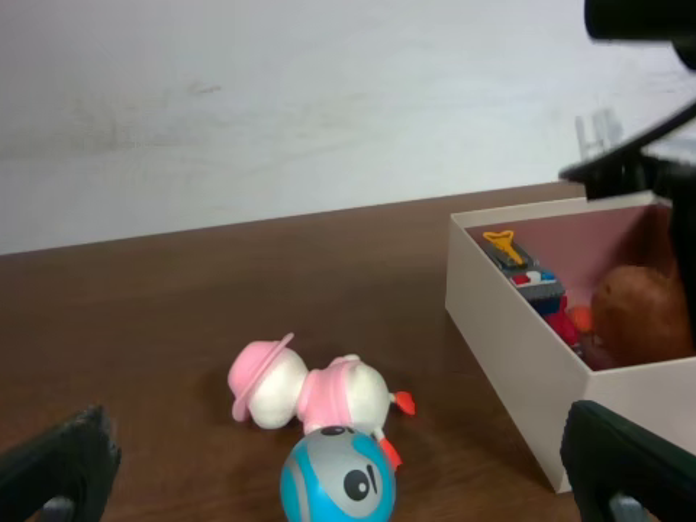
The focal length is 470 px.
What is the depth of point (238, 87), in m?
0.549
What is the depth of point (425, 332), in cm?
39.9
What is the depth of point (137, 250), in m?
0.577
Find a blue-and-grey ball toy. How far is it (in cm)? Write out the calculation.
Position in the image: (337, 473)
Edges: (282, 474), (392, 474)
Size in pixels = 392 - 282 = 110 px
Actual size ~ 5.5 cm
Depth = focal length * actual size / size in pixels = 470 * 5.5 / 110 = 23.5 cm
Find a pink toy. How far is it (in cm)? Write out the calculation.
Position in the image: (337, 396)
Edges: (230, 367), (386, 413)
Size in pixels = sqrt((386 - 230)**2 + (413 - 367)**2) = 163 px
Actual size ~ 10.4 cm
Depth = focal length * actual size / size in pixels = 470 * 10.4 / 163 = 30.0 cm
